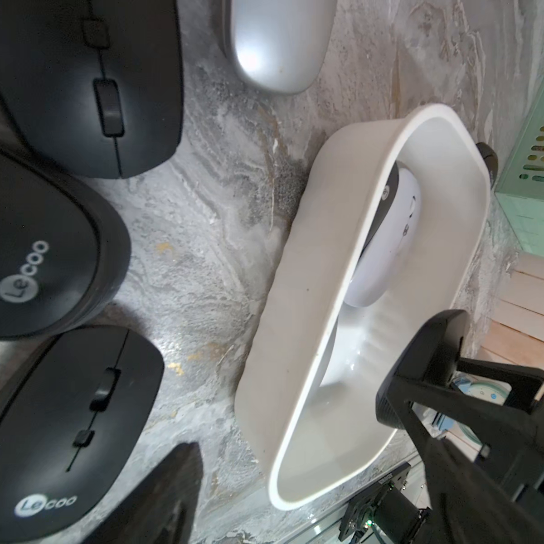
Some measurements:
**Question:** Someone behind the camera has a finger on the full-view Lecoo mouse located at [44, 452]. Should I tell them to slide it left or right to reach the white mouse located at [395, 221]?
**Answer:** Right.

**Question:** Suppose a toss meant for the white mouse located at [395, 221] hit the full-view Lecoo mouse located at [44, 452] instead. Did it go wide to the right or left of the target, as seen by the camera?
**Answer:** Left.

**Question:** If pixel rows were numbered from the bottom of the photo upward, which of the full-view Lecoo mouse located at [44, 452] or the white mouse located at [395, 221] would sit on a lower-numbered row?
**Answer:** The full-view Lecoo mouse.

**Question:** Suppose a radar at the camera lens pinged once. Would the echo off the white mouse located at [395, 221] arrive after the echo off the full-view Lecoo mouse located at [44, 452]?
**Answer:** Yes.

